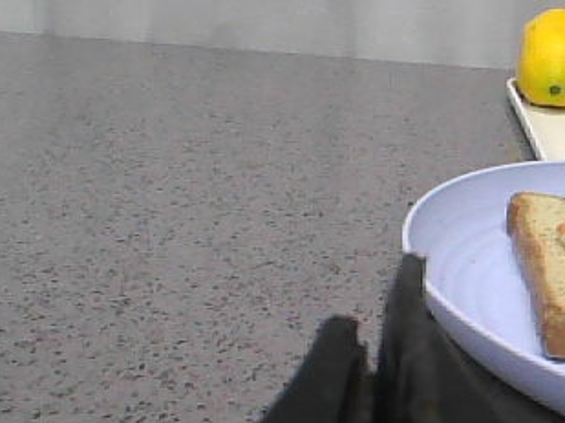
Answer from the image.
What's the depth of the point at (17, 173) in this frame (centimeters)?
approximately 48 cm
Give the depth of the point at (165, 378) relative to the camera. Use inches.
approximately 12 in
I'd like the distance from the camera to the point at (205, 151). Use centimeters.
approximately 53 cm
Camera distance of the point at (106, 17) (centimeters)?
approximately 78 cm
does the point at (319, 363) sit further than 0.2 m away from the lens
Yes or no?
no
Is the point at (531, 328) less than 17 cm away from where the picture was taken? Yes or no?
no
